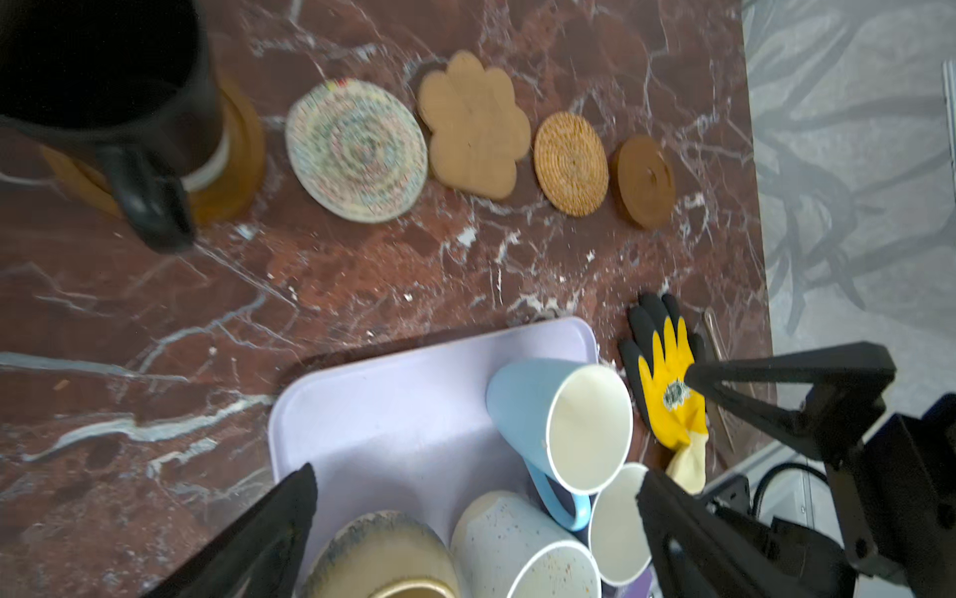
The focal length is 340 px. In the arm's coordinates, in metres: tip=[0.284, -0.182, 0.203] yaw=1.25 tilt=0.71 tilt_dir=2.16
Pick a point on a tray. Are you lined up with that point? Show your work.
Tray: pixel (390, 426)
Spot straight below the gripper: (358, 384)
Gap right in the image ~ 0.025 m
Gap up in the image ~ -0.034 m
Image right, in the arm's axes = (cos(yaw), sin(yaw)) = (cos(1.25), sin(1.25)) = (0.315, 0.949)
Image up, in the arm's axes = (-sin(yaw), cos(yaw)) = (-0.949, 0.315)
Move = gap right * image right + gap up * image up = 0.025 * (0.315, 0.949) + (-0.034) * (-0.949, 0.315) = (0.040, 0.013) m
New position = tip + move = (0.284, -0.182) + (0.040, 0.013) = (0.324, -0.169) m
Distance to move = sqrt(0.040**2 + 0.013**2) = 0.042 m
Lined up (within 0.02 m)? 0.042 >= 0.02, so no
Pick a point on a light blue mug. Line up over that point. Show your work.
Light blue mug: pixel (562, 439)
Spot straight below the gripper: (358, 384)
Gap right in the image ~ 0.153 m
Gap up in the image ~ -0.046 m
Image right, in the arm's axes = (cos(yaw), sin(yaw)) = (cos(1.25), sin(1.25)) = (0.315, 0.949)
Image up, in the arm's axes = (-sin(yaw), cos(yaw)) = (-0.949, 0.315)
Move = gap right * image right + gap up * image up = 0.153 * (0.315, 0.949) + (-0.046) * (-0.949, 0.315) = (0.092, 0.131) m
New position = tip + move = (0.284, -0.182) + (0.092, 0.131) = (0.376, -0.051) m
Distance to move = sqrt(0.092**2 + 0.131**2) = 0.160 m
Lined up before moving (within 0.02 m)? 0.160 >= 0.02, so no
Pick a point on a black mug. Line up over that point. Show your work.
Black mug: pixel (107, 83)
Spot straight below the gripper: (358, 384)
Gap right in the image ~ -0.144 m
Gap up in the image ~ 0.174 m
Image right, in the arm's axes = (cos(yaw), sin(yaw)) = (cos(1.25), sin(1.25)) = (0.315, 0.949)
Image up, in the arm's axes = (-sin(yaw), cos(yaw)) = (-0.949, 0.315)
Move = gap right * image right + gap up * image up = -0.144 * (0.315, 0.949) + 0.174 * (-0.949, 0.315) = (-0.210, -0.082) m
New position = tip + move = (0.284, -0.182) + (-0.210, -0.082) = (0.074, -0.264) m
Distance to move = sqrt((-0.210)**2 + (-0.082)**2) = 0.225 m
Lined up before moving (within 0.02 m)? 0.225 >= 0.02, so no
